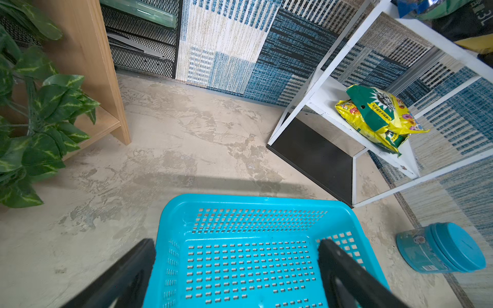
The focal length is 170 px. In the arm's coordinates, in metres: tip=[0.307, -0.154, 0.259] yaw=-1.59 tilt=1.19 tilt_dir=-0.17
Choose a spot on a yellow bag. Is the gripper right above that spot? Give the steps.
Yellow bag: at (387, 139)
Spot straight below the gripper: (183, 283)
Error right in the picture ≈ 0.326 m
Error up in the picture ≈ 0.209 m
Picture right, in the arm's axes = (cos(yaw), sin(yaw)) = (cos(-1.59), sin(-1.59)) = (-0.019, -1.000)
Picture up, in the arm's axes = (-sin(yaw), cos(yaw)) = (1.000, -0.019)
Move = error right · picture right + error up · picture up = 0.326 · (-0.019, -1.000) + 0.209 · (1.000, -0.019) = (0.203, -0.330) m
New position = tip + move = (0.307, -0.154) + (0.203, -0.330) = (0.510, -0.484) m
Distance to move = √(0.203² + (-0.330)²) = 0.387 m
Lined up (within 0.02 m)? 0.387 ≥ 0.02, so no
